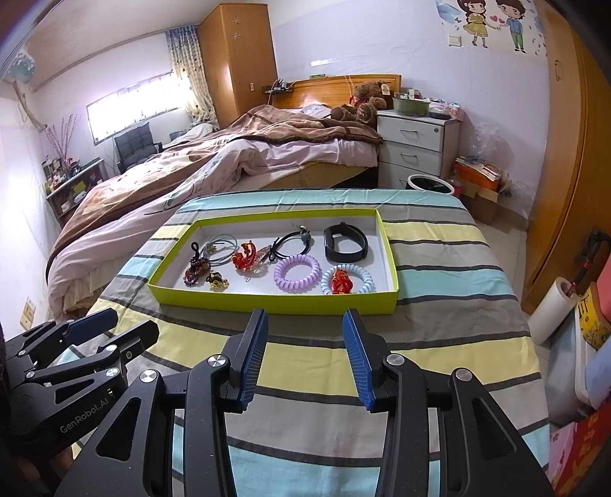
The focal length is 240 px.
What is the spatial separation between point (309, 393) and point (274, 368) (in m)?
0.04

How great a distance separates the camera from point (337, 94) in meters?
1.58

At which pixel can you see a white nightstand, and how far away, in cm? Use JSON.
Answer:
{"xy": [414, 145], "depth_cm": 103.1}

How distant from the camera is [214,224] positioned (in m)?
0.35

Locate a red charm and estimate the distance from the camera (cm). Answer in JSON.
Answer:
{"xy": [346, 281], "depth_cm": 22.5}

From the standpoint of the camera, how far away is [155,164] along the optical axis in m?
1.32

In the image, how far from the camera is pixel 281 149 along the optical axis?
96.5 centimetres

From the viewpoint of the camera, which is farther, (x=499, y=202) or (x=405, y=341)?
(x=499, y=202)

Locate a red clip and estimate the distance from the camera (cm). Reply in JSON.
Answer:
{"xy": [246, 258], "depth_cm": 28.2}

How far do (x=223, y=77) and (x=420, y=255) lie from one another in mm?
2625

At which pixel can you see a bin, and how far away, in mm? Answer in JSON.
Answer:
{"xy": [430, 185], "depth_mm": 1043}

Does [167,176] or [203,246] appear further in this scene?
[167,176]

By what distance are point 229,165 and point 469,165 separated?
4.199 feet

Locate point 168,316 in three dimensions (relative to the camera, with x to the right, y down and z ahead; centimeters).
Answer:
(-16.0, 7.0, 23.9)

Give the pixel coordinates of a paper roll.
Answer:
(554, 306)

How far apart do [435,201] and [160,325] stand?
0.46 meters

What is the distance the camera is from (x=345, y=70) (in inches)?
58.92

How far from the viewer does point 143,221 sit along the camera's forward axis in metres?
0.60

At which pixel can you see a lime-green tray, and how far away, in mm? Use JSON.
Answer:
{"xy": [275, 302], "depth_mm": 215}

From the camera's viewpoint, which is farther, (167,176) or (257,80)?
(257,80)

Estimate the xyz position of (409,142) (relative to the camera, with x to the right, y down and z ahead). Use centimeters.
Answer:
(55.9, -60.0, 104.1)

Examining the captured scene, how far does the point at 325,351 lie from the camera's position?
7.66 inches

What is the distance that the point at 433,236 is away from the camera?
294 mm
